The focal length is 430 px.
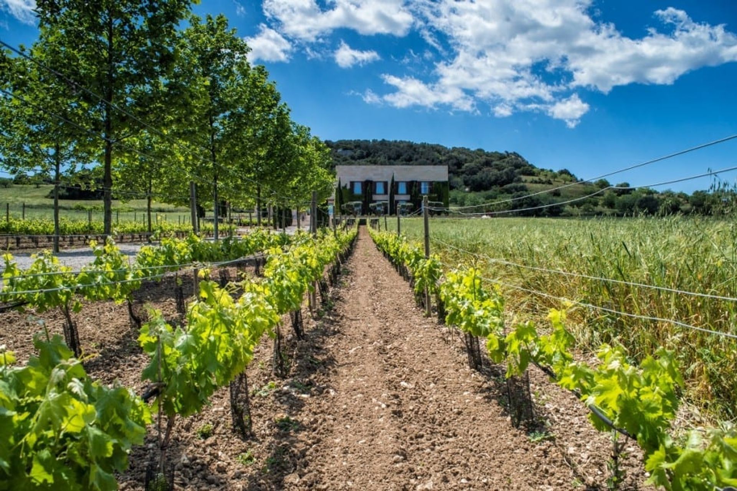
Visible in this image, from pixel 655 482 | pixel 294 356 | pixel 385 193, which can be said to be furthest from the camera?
pixel 385 193

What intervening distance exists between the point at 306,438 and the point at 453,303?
1.98 m

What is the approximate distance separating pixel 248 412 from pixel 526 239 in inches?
222

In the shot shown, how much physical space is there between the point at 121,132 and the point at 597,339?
34.5 ft

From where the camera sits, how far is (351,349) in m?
5.37

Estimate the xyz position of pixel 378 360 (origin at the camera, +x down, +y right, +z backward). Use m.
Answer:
(1.29, 0.11, -4.87)

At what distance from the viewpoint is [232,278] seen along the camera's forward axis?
9.77 m

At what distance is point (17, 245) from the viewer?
16266 mm

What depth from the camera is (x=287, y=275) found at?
4.98 meters

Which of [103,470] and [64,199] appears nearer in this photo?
[103,470]

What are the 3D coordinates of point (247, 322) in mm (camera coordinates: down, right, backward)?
(575, -906, -3254)

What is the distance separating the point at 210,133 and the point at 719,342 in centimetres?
1249

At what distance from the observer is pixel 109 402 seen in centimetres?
155

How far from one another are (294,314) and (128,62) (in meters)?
7.35

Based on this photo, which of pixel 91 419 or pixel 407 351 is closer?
pixel 91 419

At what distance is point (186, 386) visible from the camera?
93.0 inches

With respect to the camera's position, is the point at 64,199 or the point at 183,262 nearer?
the point at 183,262

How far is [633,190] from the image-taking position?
245 inches

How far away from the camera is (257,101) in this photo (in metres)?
13.7

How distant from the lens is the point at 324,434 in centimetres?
331

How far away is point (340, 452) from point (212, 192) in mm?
15428

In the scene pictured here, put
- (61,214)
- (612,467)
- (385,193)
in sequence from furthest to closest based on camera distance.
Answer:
1. (385,193)
2. (61,214)
3. (612,467)

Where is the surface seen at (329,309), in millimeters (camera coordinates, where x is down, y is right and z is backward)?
(1128, -675, -7605)
